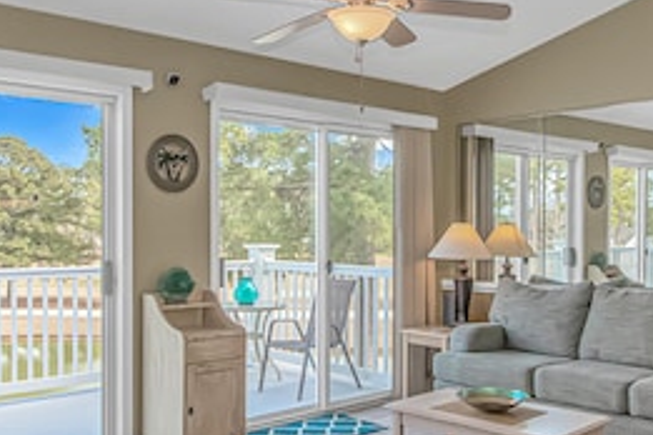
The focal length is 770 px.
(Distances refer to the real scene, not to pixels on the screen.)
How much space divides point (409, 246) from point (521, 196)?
0.94 meters

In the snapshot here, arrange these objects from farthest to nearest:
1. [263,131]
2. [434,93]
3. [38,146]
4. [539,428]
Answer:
[434,93] > [263,131] > [38,146] > [539,428]

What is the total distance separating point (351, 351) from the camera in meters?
5.83

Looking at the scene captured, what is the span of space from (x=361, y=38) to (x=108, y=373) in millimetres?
2508

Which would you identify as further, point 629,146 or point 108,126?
point 629,146

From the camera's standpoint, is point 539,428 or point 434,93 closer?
point 539,428

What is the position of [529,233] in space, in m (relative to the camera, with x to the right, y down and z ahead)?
(1.54, 0.13, 5.80)

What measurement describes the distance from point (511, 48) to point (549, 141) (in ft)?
2.40

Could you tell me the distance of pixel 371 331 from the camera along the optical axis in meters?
5.94

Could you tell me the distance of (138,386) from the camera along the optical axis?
4.47 metres

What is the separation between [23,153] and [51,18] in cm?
76

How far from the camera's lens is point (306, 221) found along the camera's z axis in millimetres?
5502

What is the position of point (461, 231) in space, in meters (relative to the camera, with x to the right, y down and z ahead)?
(1.00, 0.10, 5.65)

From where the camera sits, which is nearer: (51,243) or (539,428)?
(539,428)

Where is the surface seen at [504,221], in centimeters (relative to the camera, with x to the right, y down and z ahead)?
(139, 3, 596)

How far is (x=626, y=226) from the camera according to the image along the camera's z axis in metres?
5.31

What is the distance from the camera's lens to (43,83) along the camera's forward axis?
411 centimetres

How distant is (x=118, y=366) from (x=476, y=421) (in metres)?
2.10

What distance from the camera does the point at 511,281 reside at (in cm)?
547

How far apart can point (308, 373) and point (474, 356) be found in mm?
1345

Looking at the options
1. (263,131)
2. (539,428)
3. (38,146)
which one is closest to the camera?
(539,428)

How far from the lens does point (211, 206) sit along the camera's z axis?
480 centimetres

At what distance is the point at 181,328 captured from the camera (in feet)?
14.7
